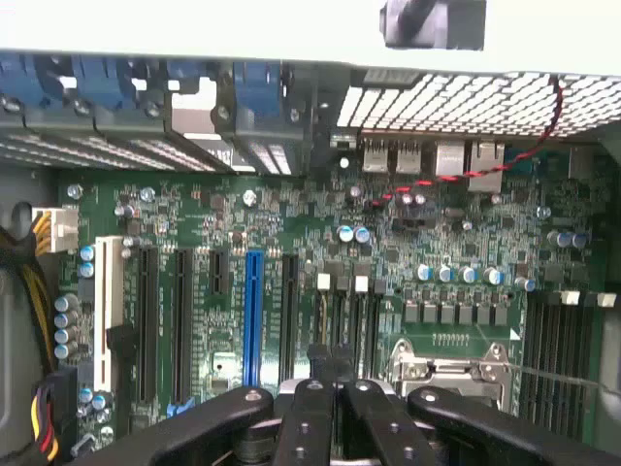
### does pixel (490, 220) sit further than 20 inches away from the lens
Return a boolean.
false

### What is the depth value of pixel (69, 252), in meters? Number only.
0.207

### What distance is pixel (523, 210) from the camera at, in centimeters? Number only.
21.0

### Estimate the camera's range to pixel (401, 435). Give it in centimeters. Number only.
8.1

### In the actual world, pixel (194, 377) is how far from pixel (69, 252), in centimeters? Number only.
9.7

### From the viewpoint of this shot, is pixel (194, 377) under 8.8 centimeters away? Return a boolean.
false

